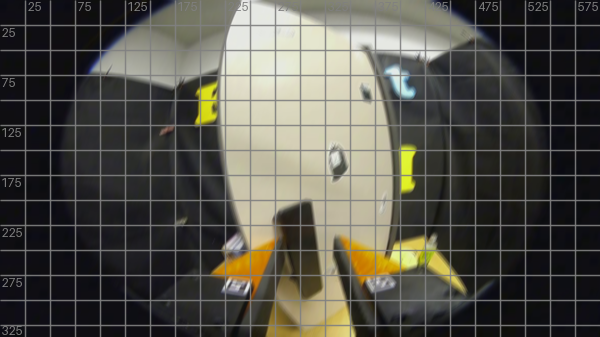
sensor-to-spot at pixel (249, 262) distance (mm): 97
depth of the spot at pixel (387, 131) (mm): 333
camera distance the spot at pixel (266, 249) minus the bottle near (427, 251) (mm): -331
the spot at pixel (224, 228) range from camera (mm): 912
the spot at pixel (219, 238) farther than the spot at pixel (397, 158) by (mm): 563
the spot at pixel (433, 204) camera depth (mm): 846
